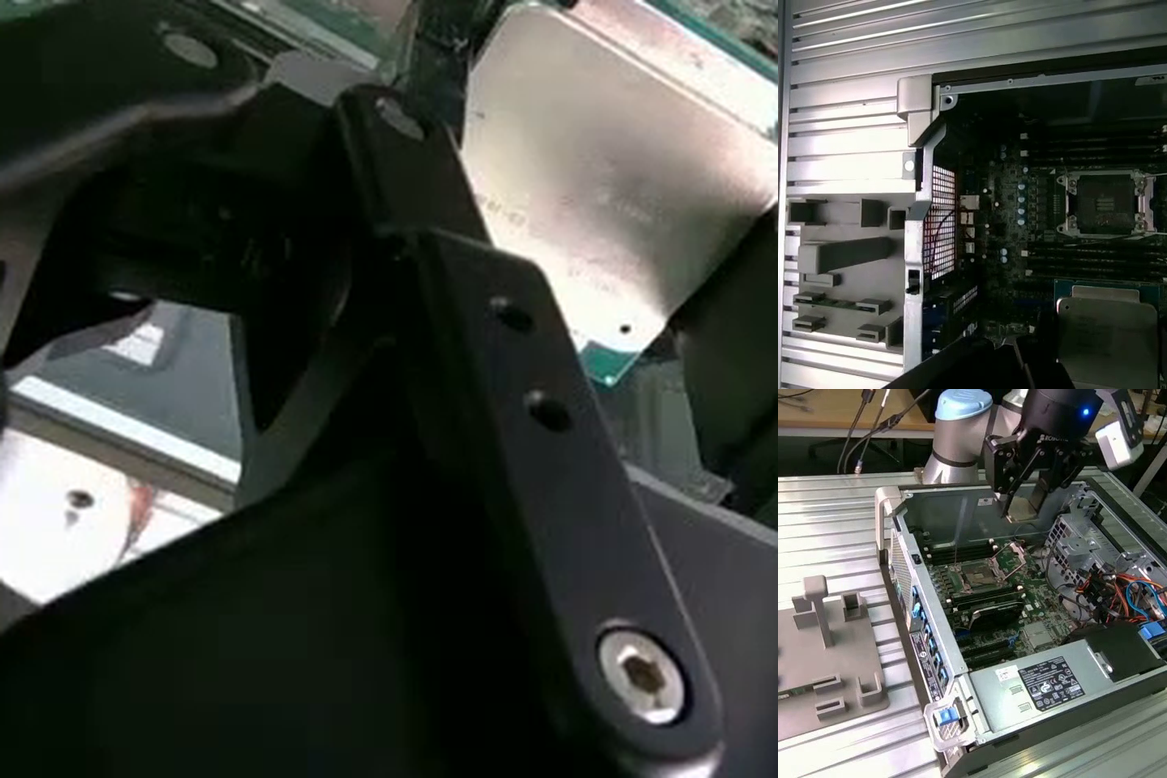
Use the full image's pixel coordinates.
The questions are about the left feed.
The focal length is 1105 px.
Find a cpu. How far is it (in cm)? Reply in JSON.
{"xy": [615, 159], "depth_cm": 15.0}
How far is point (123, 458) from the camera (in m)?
0.274
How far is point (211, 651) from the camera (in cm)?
6.5
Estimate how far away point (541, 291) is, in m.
0.098
